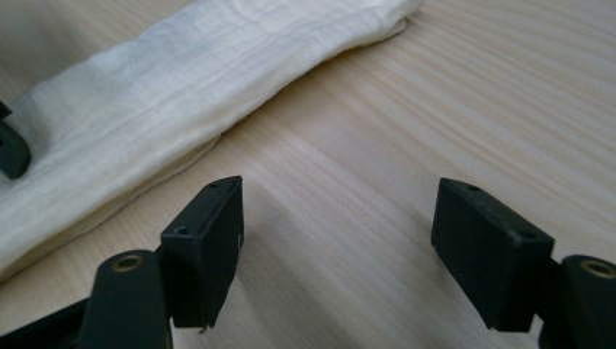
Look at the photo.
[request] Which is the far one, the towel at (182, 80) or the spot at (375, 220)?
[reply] I'd go with the towel at (182, 80).
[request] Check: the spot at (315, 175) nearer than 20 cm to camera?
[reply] yep
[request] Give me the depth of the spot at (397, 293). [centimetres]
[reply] About 10 cm from the camera.
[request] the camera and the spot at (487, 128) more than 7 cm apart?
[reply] yep
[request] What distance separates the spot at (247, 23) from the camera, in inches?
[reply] The depth is 6 in.
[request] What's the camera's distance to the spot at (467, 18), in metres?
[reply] About 0.16 m from the camera.
